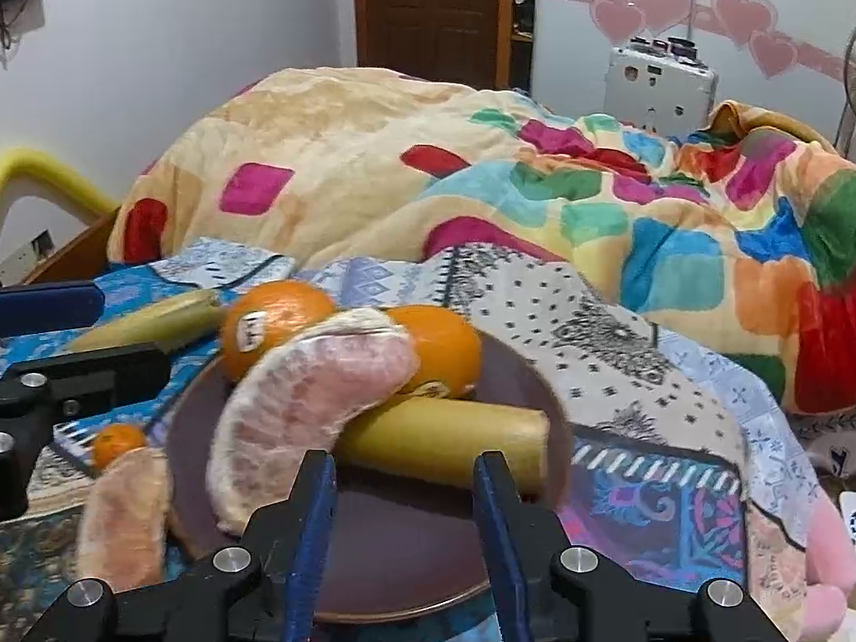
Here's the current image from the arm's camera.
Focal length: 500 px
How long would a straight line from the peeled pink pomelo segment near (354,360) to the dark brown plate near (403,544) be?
approximately 3.2 inches
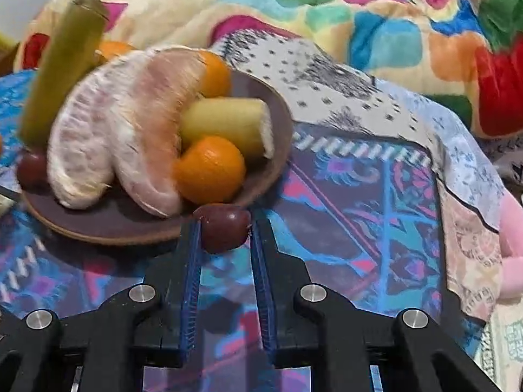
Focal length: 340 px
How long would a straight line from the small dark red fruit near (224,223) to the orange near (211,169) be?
approximately 2.1 inches
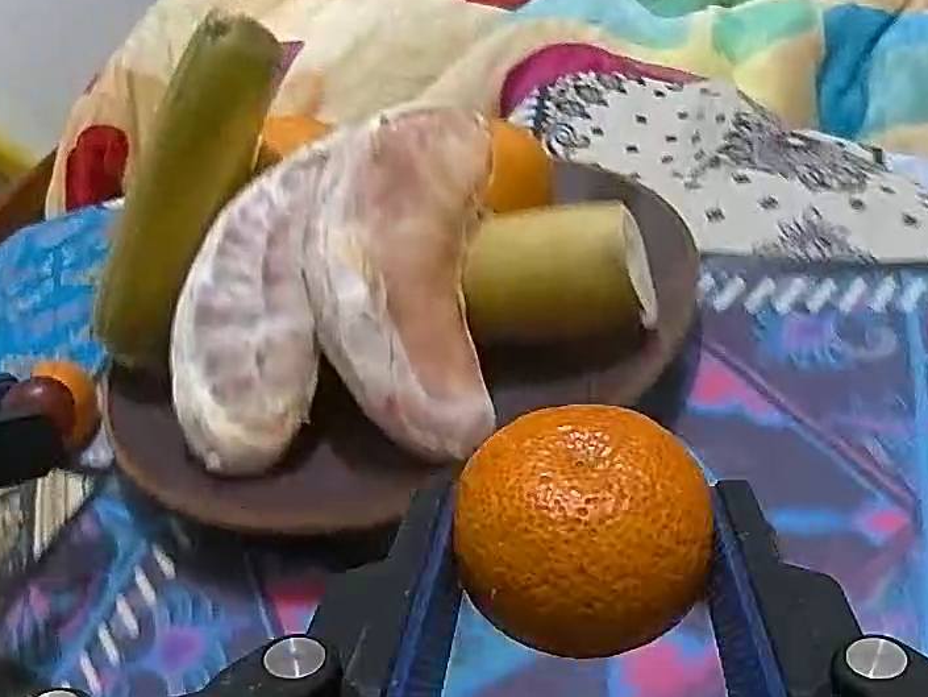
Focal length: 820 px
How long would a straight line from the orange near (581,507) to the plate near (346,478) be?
approximately 4.8 inches
